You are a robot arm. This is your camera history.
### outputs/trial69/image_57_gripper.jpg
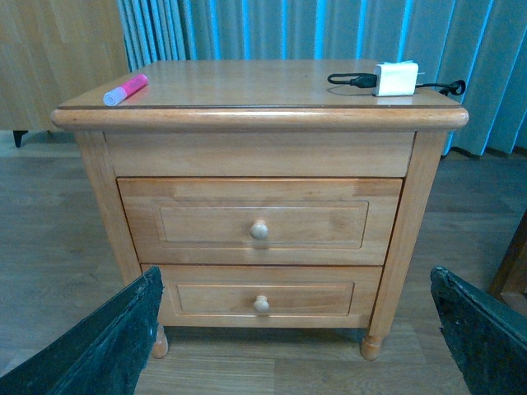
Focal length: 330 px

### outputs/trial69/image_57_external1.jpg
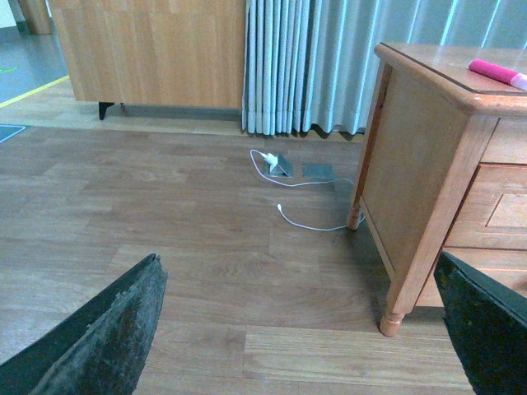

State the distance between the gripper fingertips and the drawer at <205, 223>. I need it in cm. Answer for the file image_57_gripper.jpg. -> 37.2 centimeters
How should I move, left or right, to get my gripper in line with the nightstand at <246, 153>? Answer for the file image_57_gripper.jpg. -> Left
